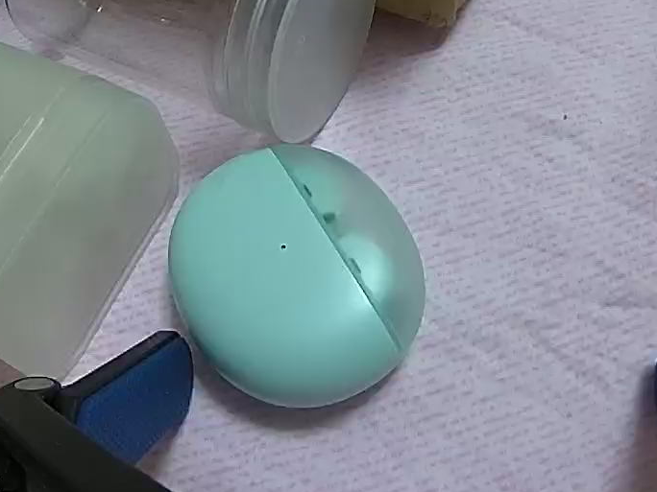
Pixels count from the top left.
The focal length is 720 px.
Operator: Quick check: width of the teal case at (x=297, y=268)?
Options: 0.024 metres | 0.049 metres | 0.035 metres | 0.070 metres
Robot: 0.049 metres
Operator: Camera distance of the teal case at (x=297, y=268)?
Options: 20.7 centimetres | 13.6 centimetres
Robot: 13.6 centimetres
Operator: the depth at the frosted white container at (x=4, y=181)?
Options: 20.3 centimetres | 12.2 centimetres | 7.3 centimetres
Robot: 12.2 centimetres
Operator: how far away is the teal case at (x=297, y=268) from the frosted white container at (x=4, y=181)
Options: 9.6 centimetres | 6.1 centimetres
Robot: 6.1 centimetres
